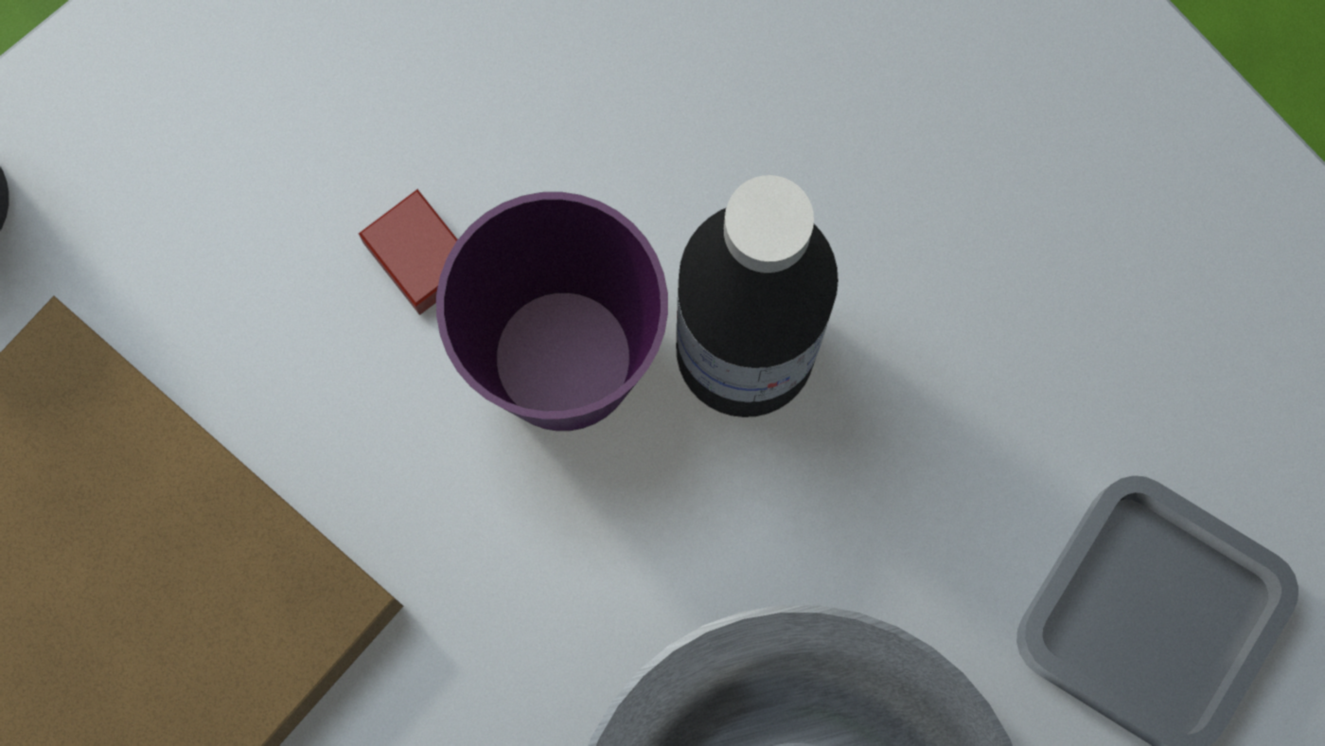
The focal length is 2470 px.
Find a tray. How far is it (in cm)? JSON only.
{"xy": [1157, 614], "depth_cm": 103.9}
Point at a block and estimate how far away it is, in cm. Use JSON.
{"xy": [411, 248], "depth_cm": 104.9}
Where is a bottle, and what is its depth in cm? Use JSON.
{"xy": [754, 299], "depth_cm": 88.6}
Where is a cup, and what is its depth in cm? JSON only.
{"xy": [553, 308], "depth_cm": 106.1}
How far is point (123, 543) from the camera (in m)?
1.009
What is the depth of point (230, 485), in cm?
101.4
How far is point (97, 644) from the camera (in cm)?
100.2
